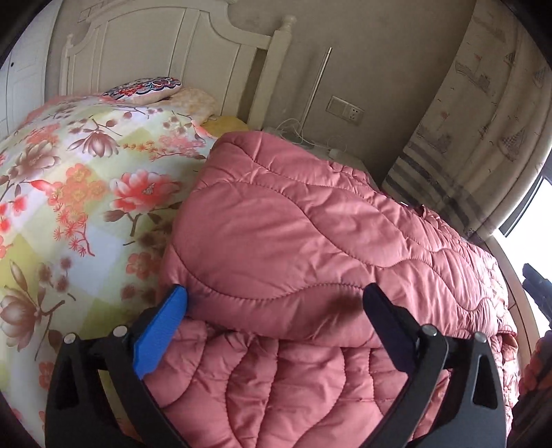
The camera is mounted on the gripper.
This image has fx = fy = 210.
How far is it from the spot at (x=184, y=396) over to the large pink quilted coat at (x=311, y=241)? 11.2 cm
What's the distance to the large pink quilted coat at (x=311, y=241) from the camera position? 12.6 cm
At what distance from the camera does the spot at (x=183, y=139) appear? 29.6 cm
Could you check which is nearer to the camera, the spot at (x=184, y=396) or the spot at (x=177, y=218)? the spot at (x=184, y=396)
